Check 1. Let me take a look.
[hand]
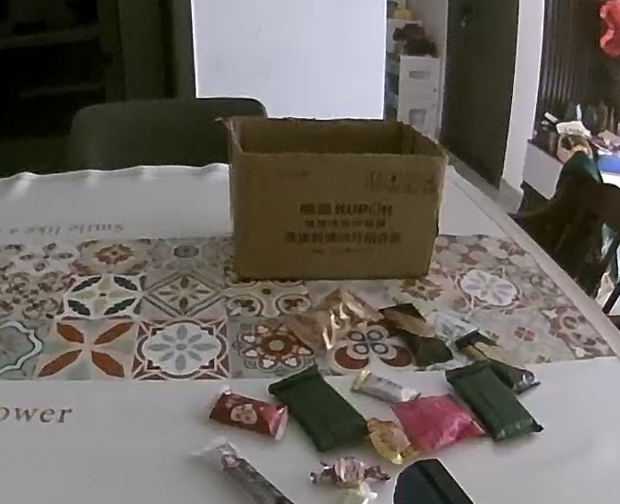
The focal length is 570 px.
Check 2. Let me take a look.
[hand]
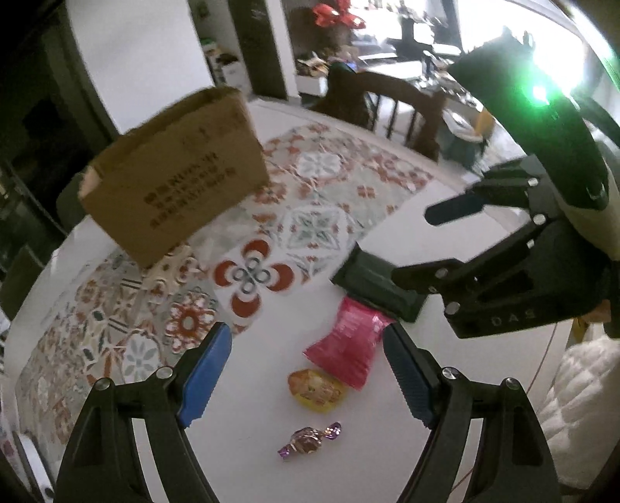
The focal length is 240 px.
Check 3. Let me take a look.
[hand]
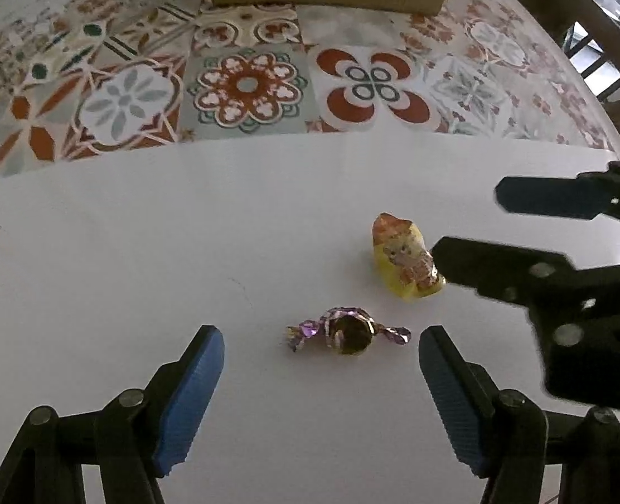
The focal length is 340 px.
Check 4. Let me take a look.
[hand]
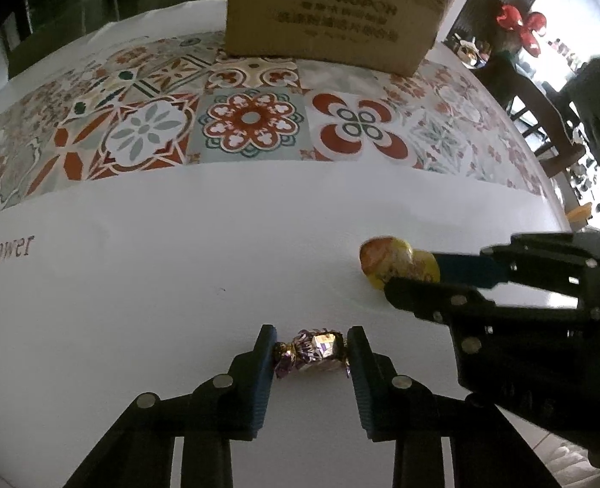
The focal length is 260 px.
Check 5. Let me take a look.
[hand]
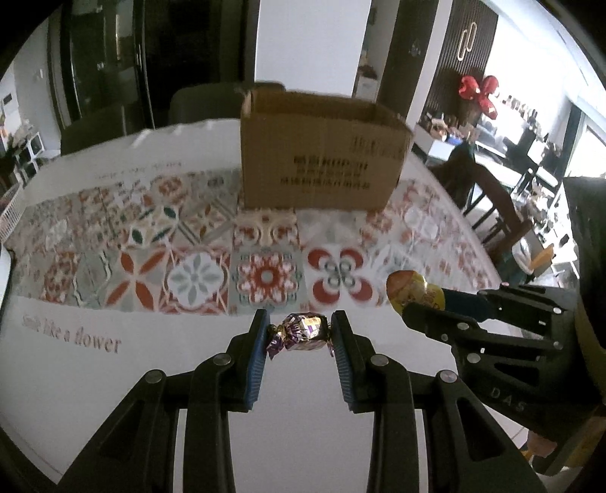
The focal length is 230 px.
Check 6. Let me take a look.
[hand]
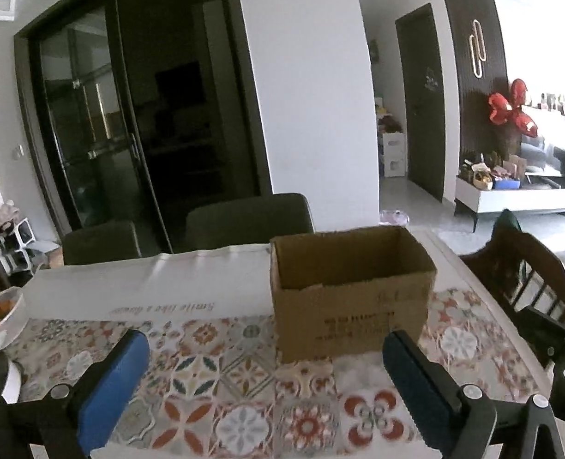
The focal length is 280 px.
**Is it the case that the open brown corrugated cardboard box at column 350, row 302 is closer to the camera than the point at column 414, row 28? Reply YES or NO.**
YES

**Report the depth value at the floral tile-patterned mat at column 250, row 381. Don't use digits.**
three hundred ninety millimetres

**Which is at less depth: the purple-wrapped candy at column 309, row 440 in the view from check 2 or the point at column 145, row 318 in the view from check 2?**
the purple-wrapped candy at column 309, row 440 in the view from check 2

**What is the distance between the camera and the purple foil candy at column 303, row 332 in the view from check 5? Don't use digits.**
one hundred five millimetres

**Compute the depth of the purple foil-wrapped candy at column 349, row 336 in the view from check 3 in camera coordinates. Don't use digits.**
one hundred forty-seven millimetres

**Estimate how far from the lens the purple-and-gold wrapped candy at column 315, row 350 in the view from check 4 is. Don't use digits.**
one hundred five millimetres

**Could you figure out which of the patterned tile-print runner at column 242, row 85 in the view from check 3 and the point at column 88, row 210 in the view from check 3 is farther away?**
the patterned tile-print runner at column 242, row 85 in the view from check 3

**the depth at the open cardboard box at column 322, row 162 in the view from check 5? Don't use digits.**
two hundred eighty-six millimetres

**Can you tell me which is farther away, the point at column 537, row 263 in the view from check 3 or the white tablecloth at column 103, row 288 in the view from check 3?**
the white tablecloth at column 103, row 288 in the view from check 3

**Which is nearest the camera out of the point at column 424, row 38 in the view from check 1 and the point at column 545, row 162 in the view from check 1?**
the point at column 545, row 162 in the view from check 1

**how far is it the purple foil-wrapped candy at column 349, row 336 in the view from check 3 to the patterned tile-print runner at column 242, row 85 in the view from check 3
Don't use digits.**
one hundred seventy-seven millimetres

